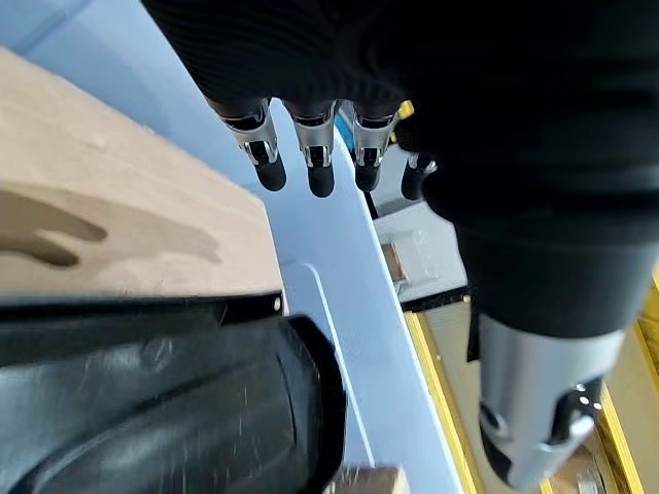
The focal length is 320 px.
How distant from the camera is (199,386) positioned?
0.278 feet

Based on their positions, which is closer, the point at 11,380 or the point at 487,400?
the point at 11,380

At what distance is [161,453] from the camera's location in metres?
0.07

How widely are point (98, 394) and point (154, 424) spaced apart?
0.043 feet

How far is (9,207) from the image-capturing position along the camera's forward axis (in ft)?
0.22

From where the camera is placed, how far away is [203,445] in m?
0.08

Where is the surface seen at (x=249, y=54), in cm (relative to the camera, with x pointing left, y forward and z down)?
(2.0, 7.3, -4.8)

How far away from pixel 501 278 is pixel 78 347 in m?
0.09

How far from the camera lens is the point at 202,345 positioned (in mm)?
92

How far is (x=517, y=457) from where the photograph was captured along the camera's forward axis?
0.07m

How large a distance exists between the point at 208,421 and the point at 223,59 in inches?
3.45

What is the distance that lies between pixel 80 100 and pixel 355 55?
0.272 ft

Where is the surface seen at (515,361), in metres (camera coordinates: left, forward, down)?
(-0.038, 0.069, 0.021)

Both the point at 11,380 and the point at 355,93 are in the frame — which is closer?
the point at 11,380

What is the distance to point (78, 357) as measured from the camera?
2.63 inches

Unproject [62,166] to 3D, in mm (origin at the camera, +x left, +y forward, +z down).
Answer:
(68, 80, -25)

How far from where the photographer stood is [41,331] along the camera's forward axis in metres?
0.06

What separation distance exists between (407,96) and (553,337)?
0.06m

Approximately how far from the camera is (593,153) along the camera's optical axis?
5.0cm
